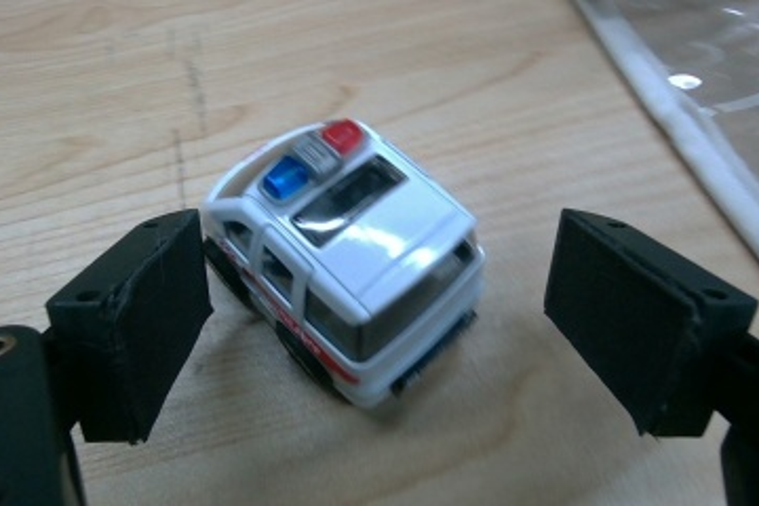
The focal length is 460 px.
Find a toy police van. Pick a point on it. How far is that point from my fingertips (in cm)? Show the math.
Where the fingertips would meet: at (372, 233), depth ≈ 10.8 cm
Toy police van: at (340, 247), depth ≈ 8.7 cm
Forward = object depth - fingertip depth = 8.7 - 10.8 = -2.1 cm
Right of the fingertips ≈ -0.7 cm
Down from the fingertips ≈ 0.4 cm
Straight-line distance = √(forward² + right² + down²) = √((-2.1)² + (-0.7)² + 0.4²) = 2.2 cm
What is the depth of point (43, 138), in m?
0.137
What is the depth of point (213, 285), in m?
0.109
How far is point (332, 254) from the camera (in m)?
0.086
